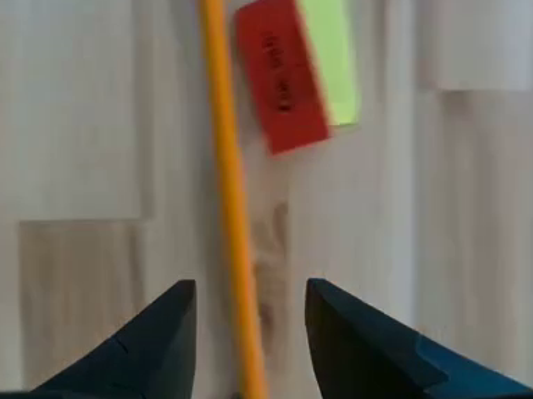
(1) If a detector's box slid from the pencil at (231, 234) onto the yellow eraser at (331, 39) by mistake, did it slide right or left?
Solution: Right
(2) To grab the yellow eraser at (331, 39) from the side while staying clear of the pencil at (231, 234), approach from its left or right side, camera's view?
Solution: Right
